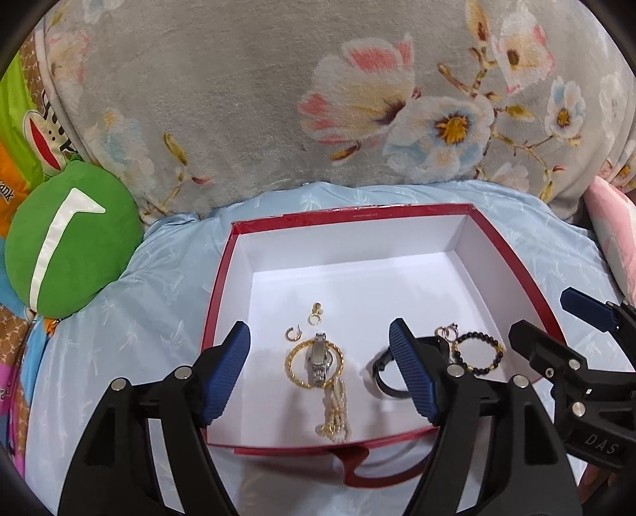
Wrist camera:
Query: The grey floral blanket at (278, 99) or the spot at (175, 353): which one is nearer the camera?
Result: That would be the spot at (175, 353).
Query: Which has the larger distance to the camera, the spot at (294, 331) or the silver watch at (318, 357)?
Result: Looks like the spot at (294, 331).
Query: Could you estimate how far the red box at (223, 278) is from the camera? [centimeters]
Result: It's about 23.4 cm away.
